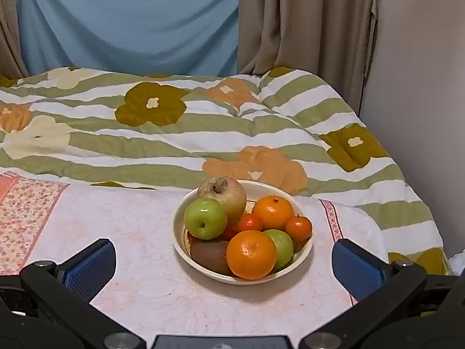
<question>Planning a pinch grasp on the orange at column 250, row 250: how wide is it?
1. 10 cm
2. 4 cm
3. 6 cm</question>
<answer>3</answer>
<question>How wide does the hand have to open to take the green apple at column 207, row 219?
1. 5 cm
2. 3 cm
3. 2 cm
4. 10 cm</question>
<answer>1</answer>
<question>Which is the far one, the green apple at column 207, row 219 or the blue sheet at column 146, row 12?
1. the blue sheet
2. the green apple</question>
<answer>1</answer>
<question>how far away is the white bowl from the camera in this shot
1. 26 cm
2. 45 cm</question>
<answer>2</answer>
